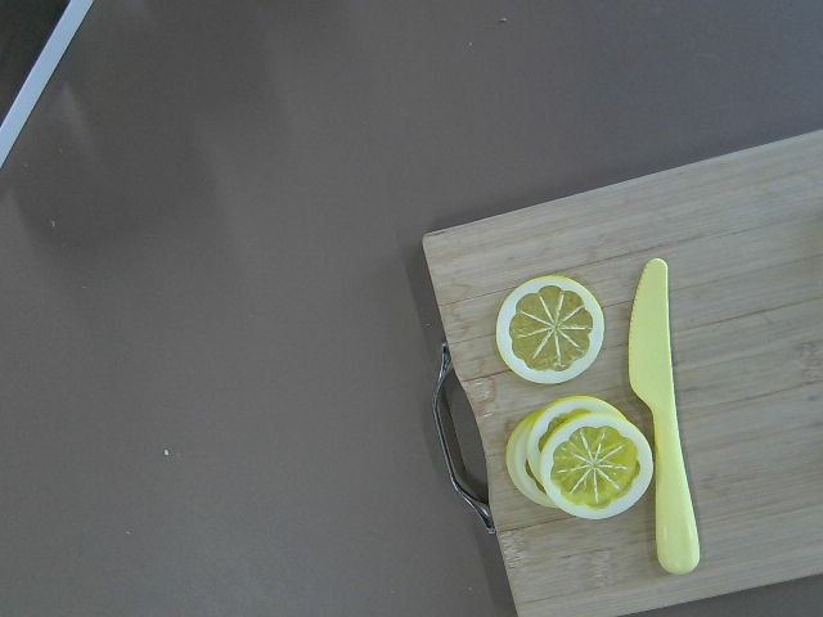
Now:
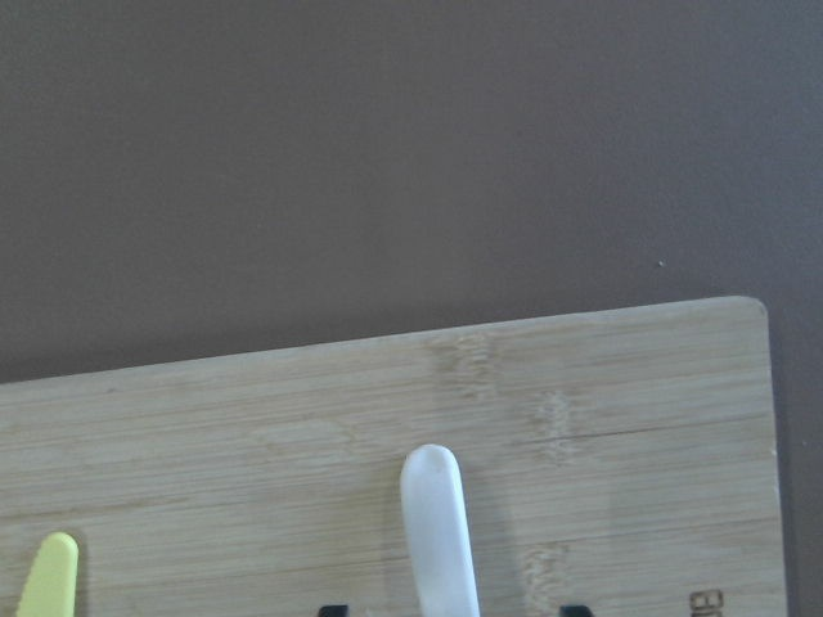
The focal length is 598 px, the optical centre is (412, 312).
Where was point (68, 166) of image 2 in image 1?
[622, 59]
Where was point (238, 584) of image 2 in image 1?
[757, 275]
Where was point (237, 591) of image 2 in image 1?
[756, 280]
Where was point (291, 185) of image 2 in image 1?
[752, 52]
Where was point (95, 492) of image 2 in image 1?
[673, 233]
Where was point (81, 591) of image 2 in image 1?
[667, 291]
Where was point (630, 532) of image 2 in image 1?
out of view
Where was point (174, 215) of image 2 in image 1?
[685, 78]
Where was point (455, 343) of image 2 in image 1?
out of view
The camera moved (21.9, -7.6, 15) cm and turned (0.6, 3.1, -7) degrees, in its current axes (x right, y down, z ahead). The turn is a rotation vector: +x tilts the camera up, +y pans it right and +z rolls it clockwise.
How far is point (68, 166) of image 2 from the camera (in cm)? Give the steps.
In image 1: (622, 59)
Lens distortion: small
With the camera's turn undone = (622, 59) rotated by (-0.6, -3.1, 7) degrees = (614, 96)
Shift in x = 614 − 68 = 546 px
Pixels from centre = 614 − 412 = 202 px
Depth = (focal length × move right − pixels from centre × move ahead) / shift = (598 × 21.9 − 202 × 15) / 546 = (13096.2 − 3030) / 546 = 10066.2 / 546 = 18.4 cm
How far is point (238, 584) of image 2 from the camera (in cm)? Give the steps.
In image 1: (757, 275)
Lens distortion: small
With the camera's turn undone = (757, 275) rotated by (-0.6, -3.1, 7) degrees = (717, 321)
Shift in x = 717 − 238 = 479 px
Pixels from centre = 717 − 412 = 305 px
Depth = (focal length × move right − pixels from centre × move ahead) / shift = (598 × 21.9 − 305 × 15) / 479 = (13096.2 − 4575) / 479 = 8521.2 / 479 = 17.8 cm
